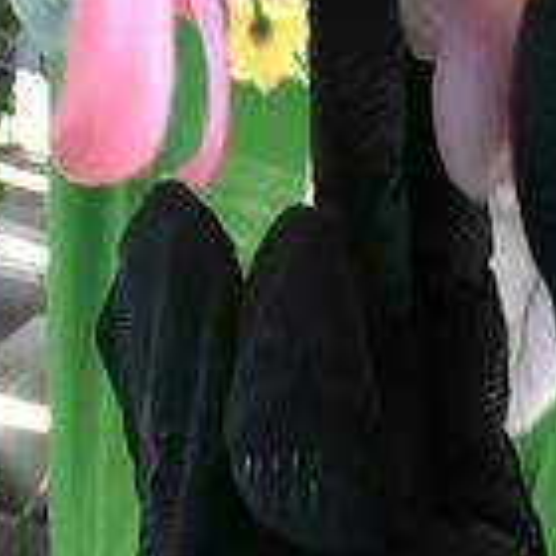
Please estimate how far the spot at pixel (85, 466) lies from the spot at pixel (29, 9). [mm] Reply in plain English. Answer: The segment joining the spot at pixel (85, 466) and the spot at pixel (29, 9) has a length of 1336 mm.
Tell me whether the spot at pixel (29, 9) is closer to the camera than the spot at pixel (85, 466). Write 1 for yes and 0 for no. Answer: 1
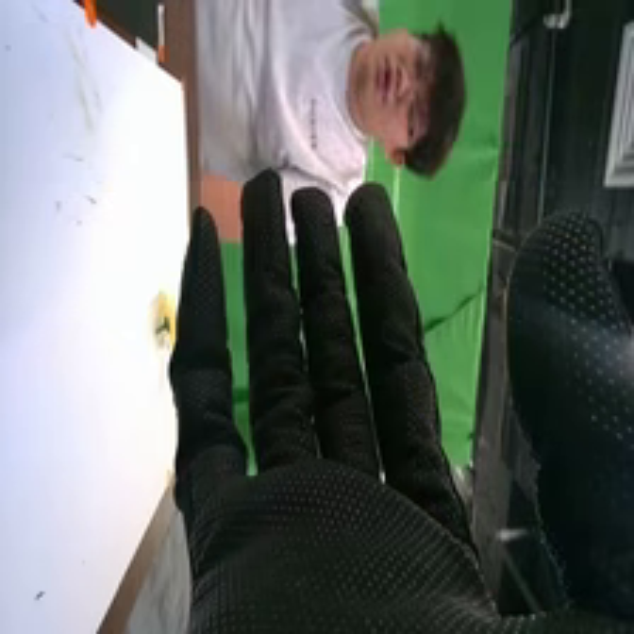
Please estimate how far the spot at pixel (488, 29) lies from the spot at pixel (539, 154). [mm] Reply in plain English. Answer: The segment joining the spot at pixel (488, 29) and the spot at pixel (539, 154) has a length of 1262 mm.
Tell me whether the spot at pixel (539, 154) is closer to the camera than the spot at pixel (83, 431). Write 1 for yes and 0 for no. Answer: 0
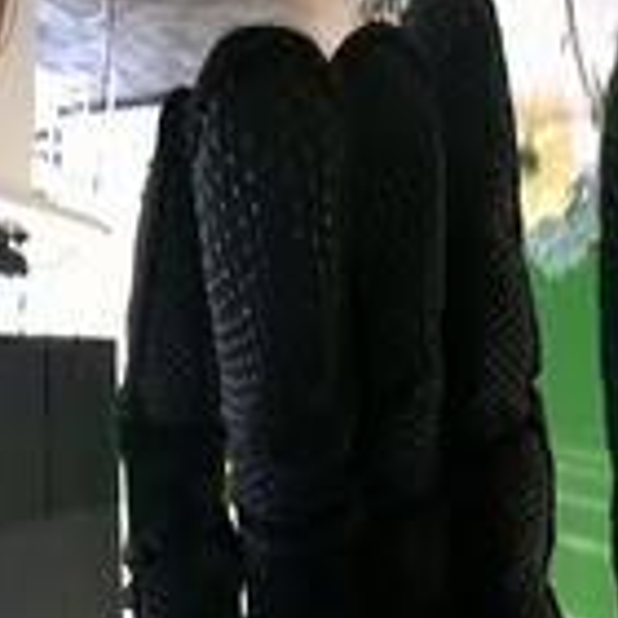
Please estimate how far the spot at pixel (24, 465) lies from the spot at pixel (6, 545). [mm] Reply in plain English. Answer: The segment joining the spot at pixel (24, 465) and the spot at pixel (6, 545) has a length of 63 mm.
